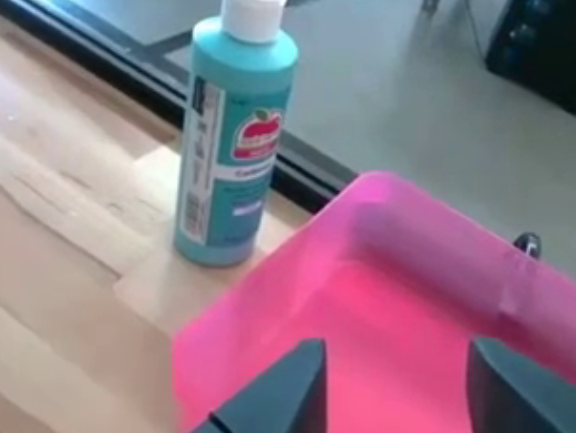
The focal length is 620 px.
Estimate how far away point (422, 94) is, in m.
2.368
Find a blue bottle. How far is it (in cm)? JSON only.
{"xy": [246, 52], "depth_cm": 28.0}
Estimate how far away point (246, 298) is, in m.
0.291
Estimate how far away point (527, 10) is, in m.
2.458
